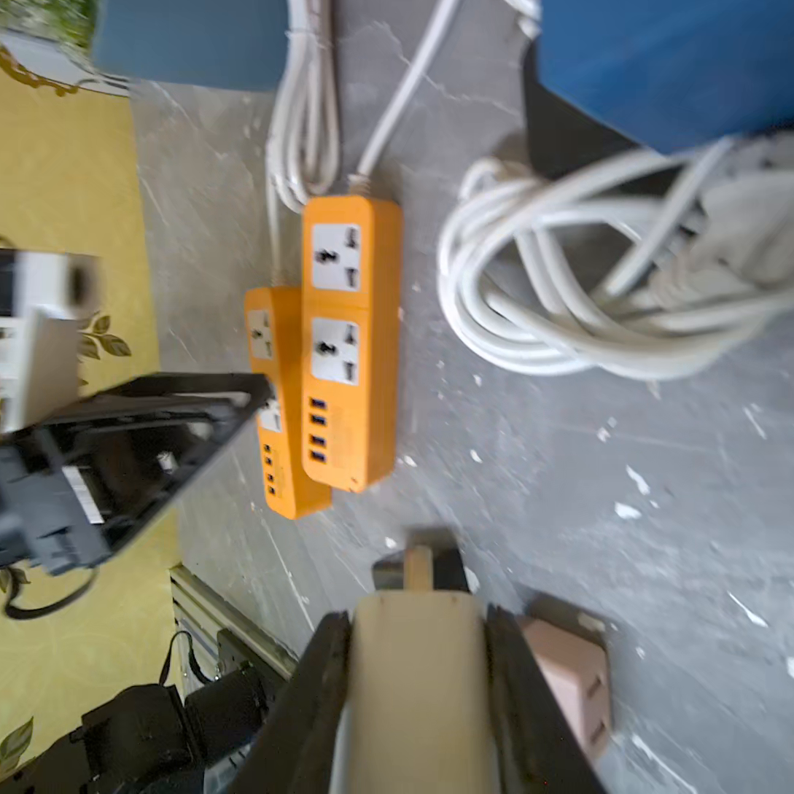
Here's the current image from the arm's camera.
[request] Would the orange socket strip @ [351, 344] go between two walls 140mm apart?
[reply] yes
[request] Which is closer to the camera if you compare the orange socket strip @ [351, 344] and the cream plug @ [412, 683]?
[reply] The cream plug sits closer.
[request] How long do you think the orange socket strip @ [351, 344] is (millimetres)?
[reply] 161mm, roughly.
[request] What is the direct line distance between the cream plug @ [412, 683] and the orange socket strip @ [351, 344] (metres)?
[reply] Somewhere around 0.213m.
